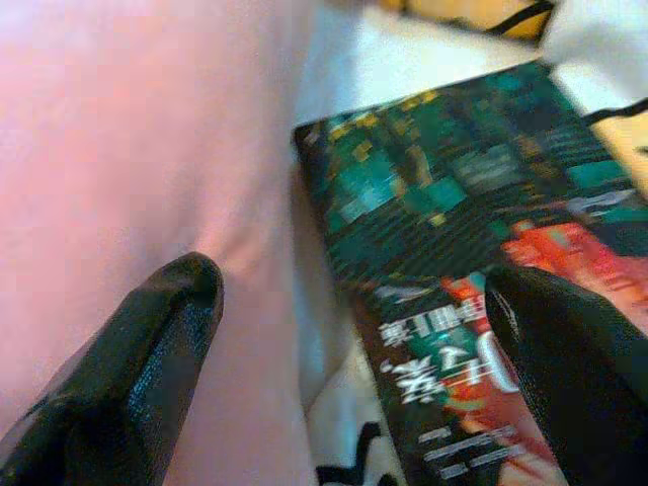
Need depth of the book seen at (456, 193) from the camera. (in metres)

About 0.186 metres.

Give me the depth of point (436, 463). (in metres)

Maybe 0.138 metres.

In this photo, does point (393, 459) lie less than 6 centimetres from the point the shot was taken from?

No.

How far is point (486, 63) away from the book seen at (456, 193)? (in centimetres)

Approximately 11.0 centimetres.

